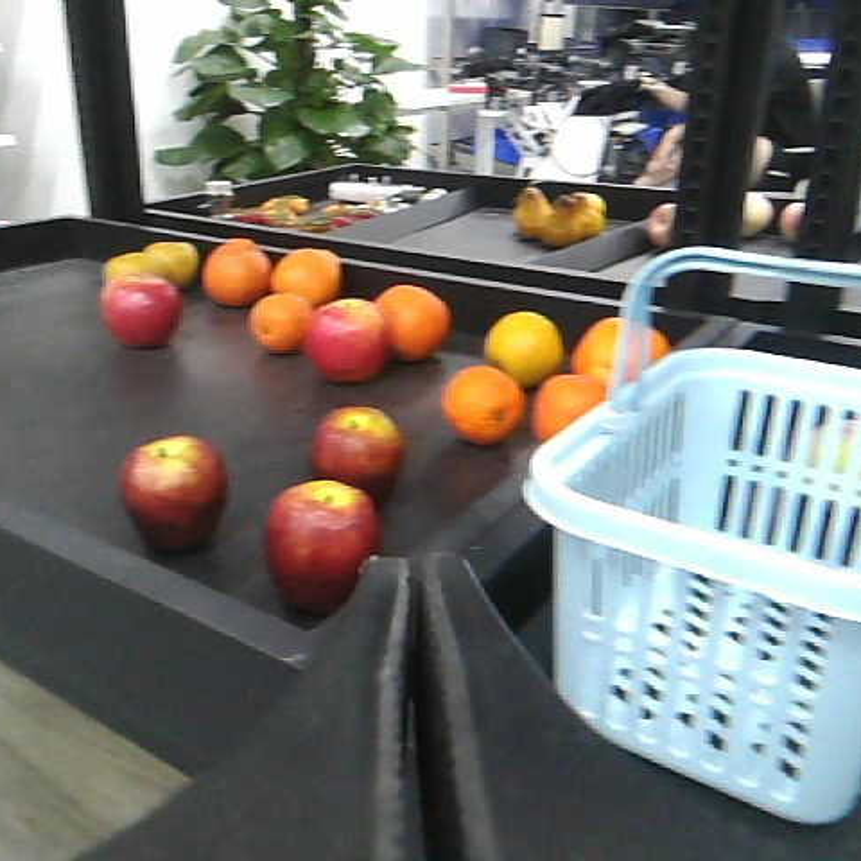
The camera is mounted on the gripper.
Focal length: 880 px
Estimate the darker red apple at (144, 305)'s real width, not how big it looks in the image. Answer: Just about 9.4 cm.
How far away does the darker red apple at (144, 305) sit from the point where this was shot? Answer: The darker red apple at (144, 305) sits about 107.6 cm away.
Estimate the distance from the camera to the basket at (768, 519). Answer: 63.8 cm or so.
How far do you reckon the orange at (418, 318) is from the basket at (768, 519)? Answer: My estimate is 49.4 cm.
